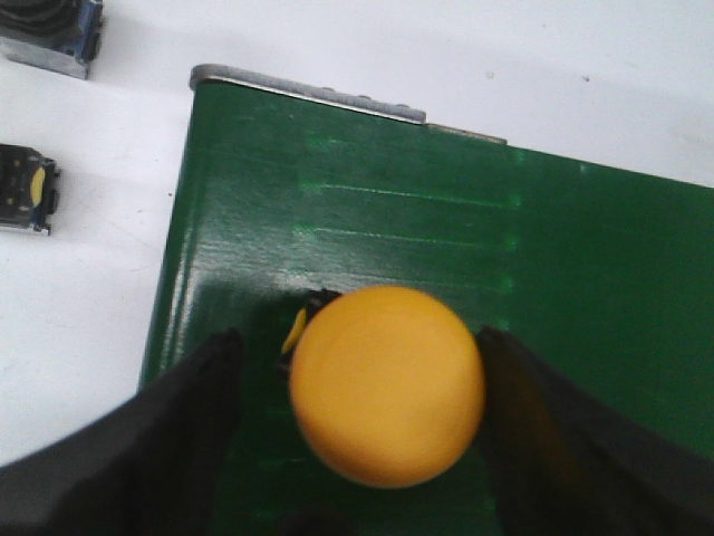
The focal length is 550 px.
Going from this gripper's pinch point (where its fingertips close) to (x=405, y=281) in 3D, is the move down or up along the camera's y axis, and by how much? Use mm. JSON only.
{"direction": "up", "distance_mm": 20}

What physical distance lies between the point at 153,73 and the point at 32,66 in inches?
1.90

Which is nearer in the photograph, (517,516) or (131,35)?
(517,516)

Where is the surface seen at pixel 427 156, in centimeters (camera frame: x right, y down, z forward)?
(2.5, -3.2, 19.7)

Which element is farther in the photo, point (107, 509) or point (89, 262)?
point (89, 262)

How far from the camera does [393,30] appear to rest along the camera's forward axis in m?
0.279

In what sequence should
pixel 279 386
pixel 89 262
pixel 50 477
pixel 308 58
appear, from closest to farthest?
1. pixel 50 477
2. pixel 279 386
3. pixel 89 262
4. pixel 308 58

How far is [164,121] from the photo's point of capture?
0.249 metres

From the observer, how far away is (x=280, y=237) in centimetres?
18.3

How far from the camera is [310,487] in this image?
17.6cm

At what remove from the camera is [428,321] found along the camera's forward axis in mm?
117

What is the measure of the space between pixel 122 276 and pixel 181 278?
7.6cm

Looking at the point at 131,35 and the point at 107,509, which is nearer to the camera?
the point at 107,509

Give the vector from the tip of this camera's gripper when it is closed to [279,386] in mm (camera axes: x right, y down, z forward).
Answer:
(-25, 13, 62)

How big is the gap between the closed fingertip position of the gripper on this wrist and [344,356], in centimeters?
1.0

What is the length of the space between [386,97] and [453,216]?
0.102 meters

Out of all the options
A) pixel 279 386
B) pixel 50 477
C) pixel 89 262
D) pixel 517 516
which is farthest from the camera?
pixel 89 262

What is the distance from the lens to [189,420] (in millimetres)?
89

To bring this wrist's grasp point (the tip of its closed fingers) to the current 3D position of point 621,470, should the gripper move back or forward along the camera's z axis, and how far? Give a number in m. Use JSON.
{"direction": "back", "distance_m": 0.051}

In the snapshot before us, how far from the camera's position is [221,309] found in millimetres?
176

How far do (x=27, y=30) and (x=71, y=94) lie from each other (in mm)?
38

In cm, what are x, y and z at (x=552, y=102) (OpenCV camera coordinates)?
(10.4, -7.6, 29.5)

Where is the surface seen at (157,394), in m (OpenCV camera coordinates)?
(-0.030, 0.023, 0.084)

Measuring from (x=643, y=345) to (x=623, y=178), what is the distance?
64 millimetres

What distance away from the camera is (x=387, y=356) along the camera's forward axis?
0.378 ft

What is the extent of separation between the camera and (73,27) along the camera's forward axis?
8.45 inches

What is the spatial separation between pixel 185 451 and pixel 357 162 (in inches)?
4.84
